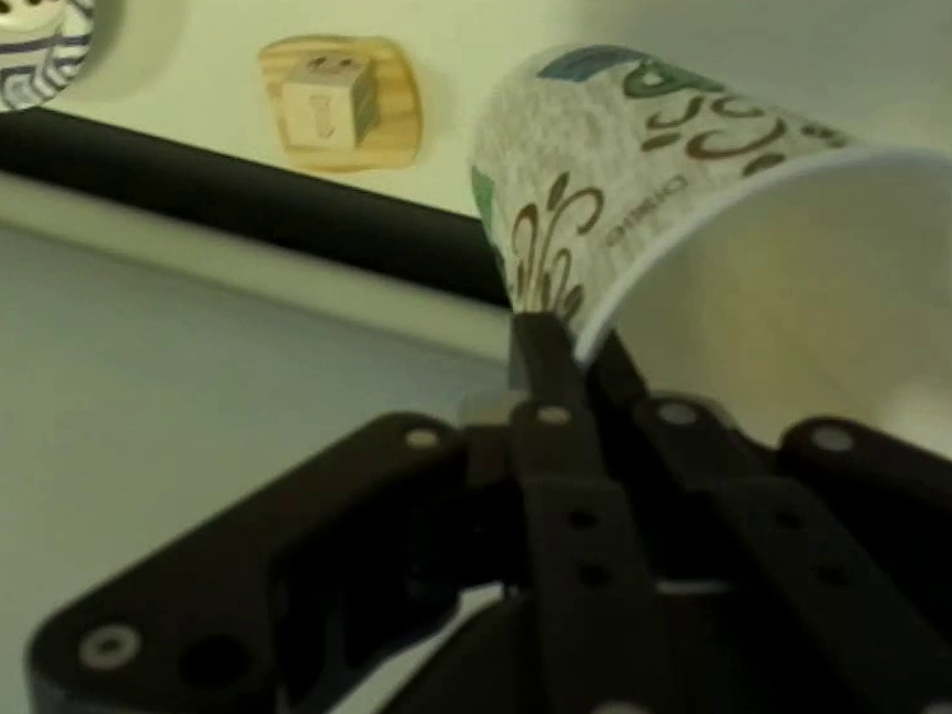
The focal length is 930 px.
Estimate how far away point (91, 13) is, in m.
0.396
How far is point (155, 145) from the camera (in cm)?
50.0
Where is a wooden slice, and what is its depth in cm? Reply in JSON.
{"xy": [395, 117], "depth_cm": 41.2}
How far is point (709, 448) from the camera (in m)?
0.120
